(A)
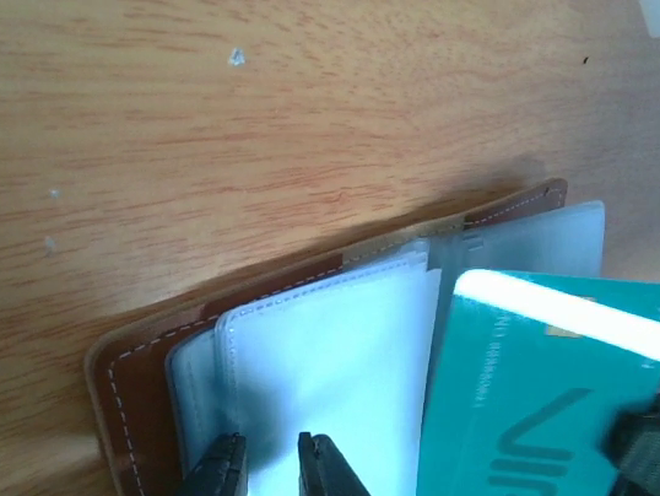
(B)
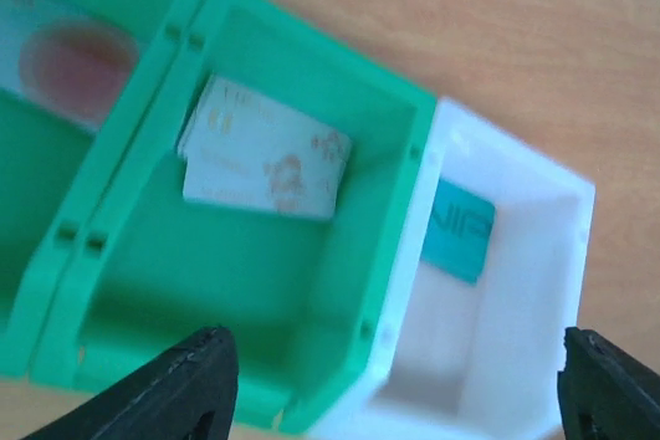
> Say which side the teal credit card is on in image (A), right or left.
right
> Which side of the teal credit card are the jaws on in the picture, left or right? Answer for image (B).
left
